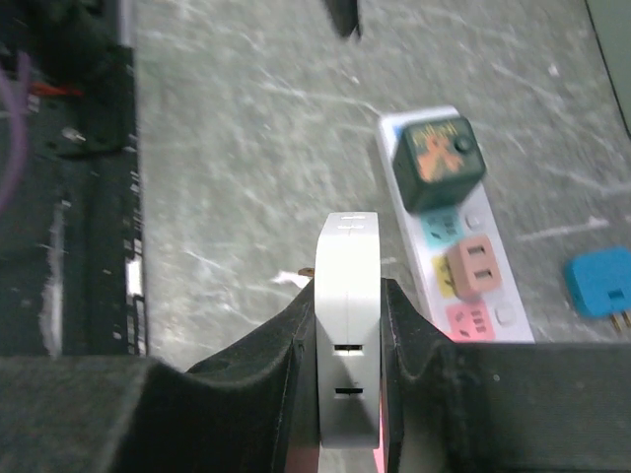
If a vertical crop line were drawn between the dark green cube at pixel (440, 163) and the blue plug, which side, left or right, should you keep to retain the blue plug?
right
After an up-down flip of the picture, where would the dark green cube at pixel (440, 163) sit relative to the blue plug: right or left?
left
If a scanner read this picture from top to bottom, which of the dark green cube at pixel (440, 163) or the blue plug would get scanned first?
the dark green cube
